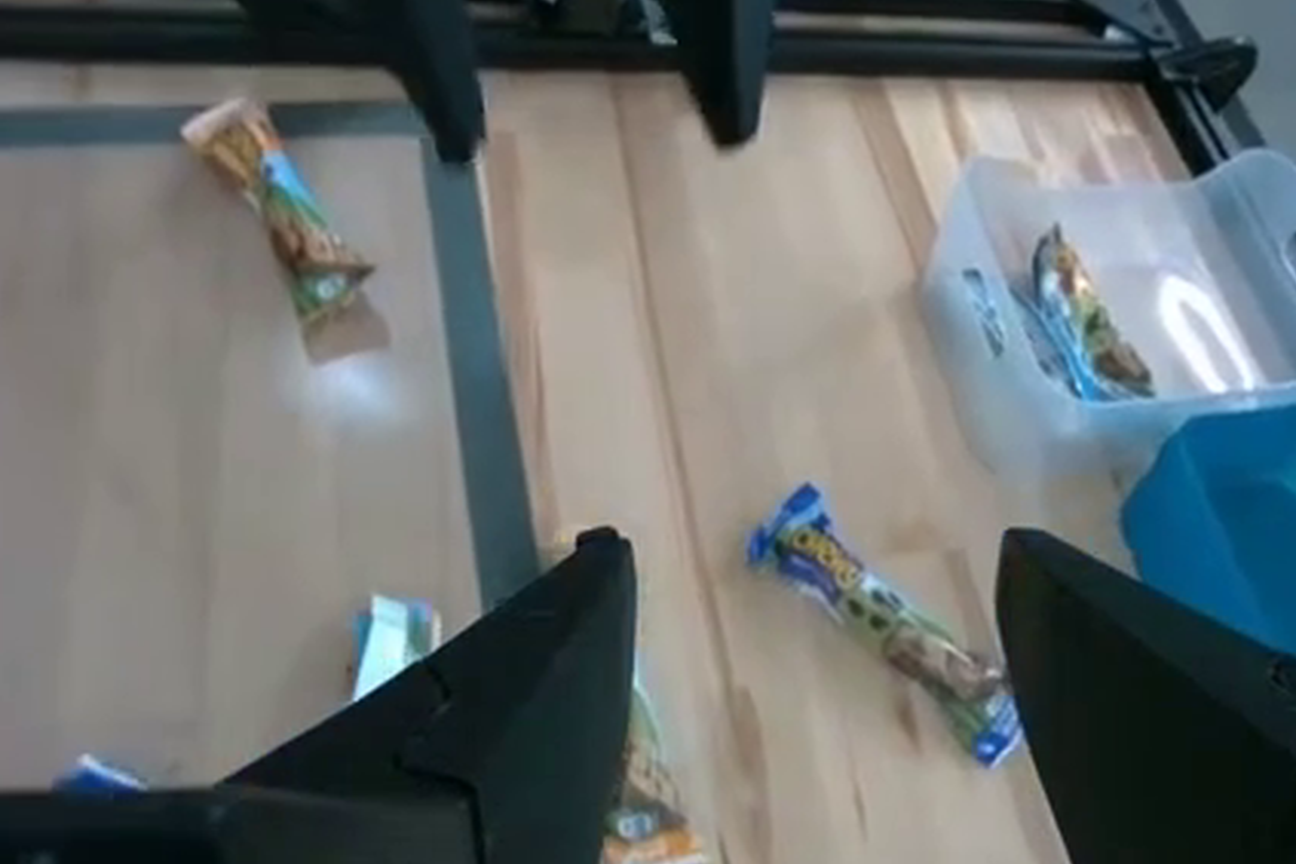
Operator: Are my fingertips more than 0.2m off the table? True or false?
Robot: true
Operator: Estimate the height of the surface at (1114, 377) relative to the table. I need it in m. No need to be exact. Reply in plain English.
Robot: It's 0.02m up.
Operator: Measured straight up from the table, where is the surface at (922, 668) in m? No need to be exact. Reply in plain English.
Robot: Its height is 0.02m.
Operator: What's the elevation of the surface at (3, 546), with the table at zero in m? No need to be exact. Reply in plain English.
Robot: Its height is 0.00m.
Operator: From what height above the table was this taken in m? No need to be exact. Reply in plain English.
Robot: The camera is at 0.39m.
